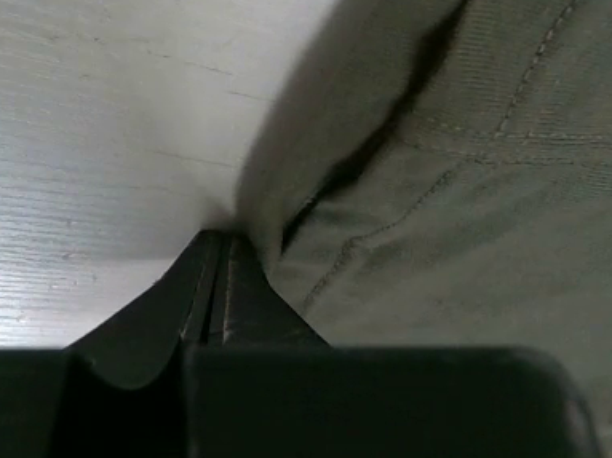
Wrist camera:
**Is the surface at column 250, row 40 at a shallower depth than the surface at column 45, row 236?**
Yes

**Work out whether the surface at column 336, row 85 or the surface at column 45, row 331 is the more distant one.**
The surface at column 45, row 331, I'd say.

**How far does the point near column 545, row 107 lie from the point of view of this shot?**
The camera is 12.3 centimetres from the point near column 545, row 107.

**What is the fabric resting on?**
The fabric is on a pale surface with fine grain lines.

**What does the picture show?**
A close-up of a dark gripper at the edge of a stitched, greyish-green cloth item on a light surface.

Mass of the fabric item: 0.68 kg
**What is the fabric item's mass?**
0.68 kg

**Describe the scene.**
A greyish-green piece of fabric with stitched seams lies on a pale surface with fine grain lines. The dark gripper reaches in from the bottom of the view, its tips close to the edge of the fabric. A dark fold or opening runs diagonally along the cloth.

**Out of the surface at column 267, row 236 and the surface at column 93, row 99, which one is the farther away?**
The surface at column 267, row 236 is further away.

